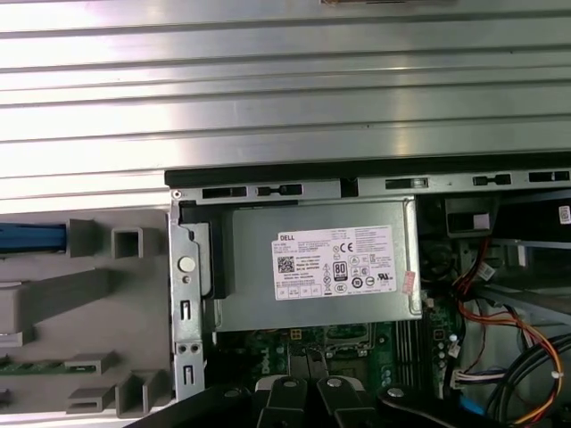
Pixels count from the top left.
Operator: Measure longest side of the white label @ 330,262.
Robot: 7.5cm
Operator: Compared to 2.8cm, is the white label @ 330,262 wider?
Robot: yes
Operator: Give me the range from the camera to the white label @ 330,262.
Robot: 22.2cm
